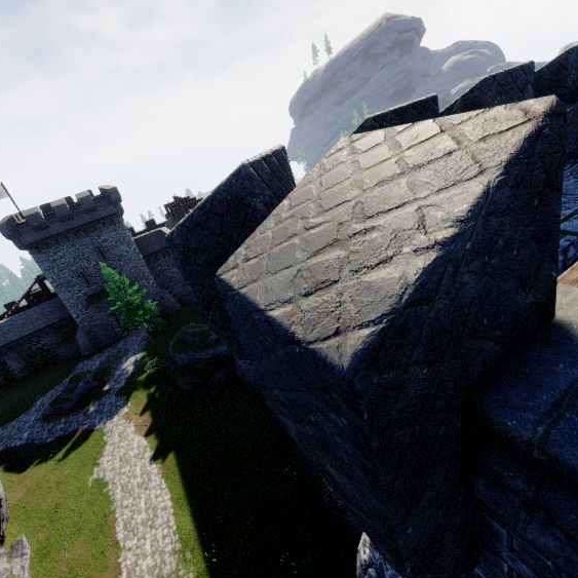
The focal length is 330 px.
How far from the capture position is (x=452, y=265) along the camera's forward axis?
3.53 ft

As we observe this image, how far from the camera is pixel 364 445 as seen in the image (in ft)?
3.69

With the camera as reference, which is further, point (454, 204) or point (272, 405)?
point (272, 405)

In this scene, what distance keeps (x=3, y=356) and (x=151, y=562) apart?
36.3 meters

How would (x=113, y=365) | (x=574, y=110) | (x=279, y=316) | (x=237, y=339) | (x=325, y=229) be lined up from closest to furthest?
(x=279, y=316) < (x=325, y=229) < (x=237, y=339) < (x=574, y=110) < (x=113, y=365)

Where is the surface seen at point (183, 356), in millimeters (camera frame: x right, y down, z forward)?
(-9523, 6050, 30122)

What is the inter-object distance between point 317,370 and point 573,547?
109 cm

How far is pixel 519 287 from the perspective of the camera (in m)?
1.33

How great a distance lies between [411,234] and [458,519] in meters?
1.43

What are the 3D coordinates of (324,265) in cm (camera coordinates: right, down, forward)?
(15, -10, 139)

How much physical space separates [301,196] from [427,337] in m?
1.24

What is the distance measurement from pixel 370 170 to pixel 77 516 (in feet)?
89.7

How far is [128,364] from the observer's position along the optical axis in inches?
1395

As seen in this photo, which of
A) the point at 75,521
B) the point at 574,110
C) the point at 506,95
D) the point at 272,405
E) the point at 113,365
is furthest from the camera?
the point at 113,365

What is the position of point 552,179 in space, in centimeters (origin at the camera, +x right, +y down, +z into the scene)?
(103, -43, 124)

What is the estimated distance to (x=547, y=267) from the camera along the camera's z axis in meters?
1.40

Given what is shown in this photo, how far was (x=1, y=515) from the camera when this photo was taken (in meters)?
19.6

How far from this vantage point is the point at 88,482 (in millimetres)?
23113

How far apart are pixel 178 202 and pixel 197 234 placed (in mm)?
34389

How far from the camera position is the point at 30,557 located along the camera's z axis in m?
18.4

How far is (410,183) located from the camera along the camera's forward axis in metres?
1.39

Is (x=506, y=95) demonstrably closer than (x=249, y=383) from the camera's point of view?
Yes

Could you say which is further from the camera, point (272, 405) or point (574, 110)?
point (574, 110)
